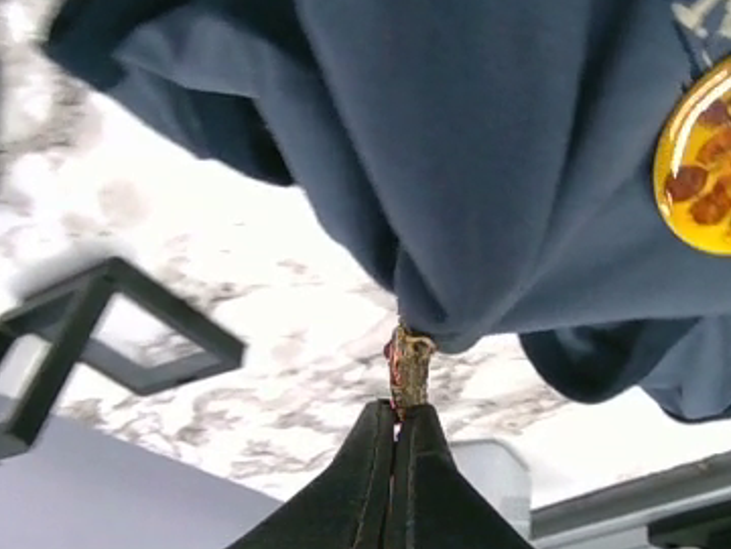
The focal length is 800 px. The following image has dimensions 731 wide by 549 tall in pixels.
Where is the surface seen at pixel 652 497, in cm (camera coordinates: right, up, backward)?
(15.0, -11.6, -39.8)

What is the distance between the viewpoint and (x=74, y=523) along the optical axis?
0.45 m

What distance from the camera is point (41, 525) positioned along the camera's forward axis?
0.44 m

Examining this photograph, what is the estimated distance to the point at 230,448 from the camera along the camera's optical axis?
1.426 ft

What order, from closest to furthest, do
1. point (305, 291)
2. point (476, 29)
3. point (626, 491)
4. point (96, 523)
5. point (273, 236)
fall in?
point (476, 29), point (273, 236), point (305, 291), point (626, 491), point (96, 523)

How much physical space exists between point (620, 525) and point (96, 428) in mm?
297

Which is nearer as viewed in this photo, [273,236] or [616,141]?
[616,141]

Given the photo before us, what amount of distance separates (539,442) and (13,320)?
0.771 feet

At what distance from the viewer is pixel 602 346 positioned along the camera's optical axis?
280 millimetres

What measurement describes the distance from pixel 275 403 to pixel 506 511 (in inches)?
4.76

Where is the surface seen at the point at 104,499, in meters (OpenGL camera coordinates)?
(-0.150, -0.130, -0.466)

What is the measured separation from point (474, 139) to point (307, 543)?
0.370 feet

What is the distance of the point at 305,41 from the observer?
0.630 feet

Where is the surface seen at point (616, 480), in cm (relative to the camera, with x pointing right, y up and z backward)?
(12.9, -10.6, -39.3)

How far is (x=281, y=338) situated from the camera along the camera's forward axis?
335mm

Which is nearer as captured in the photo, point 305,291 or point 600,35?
point 600,35

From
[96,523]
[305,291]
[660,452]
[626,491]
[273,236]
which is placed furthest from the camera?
[96,523]

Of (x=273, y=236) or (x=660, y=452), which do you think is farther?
(x=660, y=452)

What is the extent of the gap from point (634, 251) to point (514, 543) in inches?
5.82

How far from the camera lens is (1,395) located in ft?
1.07

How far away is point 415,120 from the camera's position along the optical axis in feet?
0.57

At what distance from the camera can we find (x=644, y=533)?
43.5 centimetres
